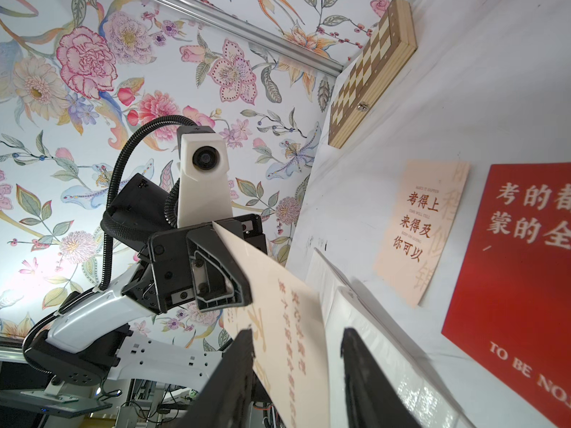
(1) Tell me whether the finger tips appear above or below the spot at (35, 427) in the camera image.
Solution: In the camera image, the finger tips are above the spot at (35, 427).
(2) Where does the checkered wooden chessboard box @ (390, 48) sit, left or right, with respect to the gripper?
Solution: right
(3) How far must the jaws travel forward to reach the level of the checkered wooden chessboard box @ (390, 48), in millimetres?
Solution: 366 mm from the fingertips.
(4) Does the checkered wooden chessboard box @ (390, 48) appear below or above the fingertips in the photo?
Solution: The checkered wooden chessboard box @ (390, 48) appears above the fingertips in the photo.
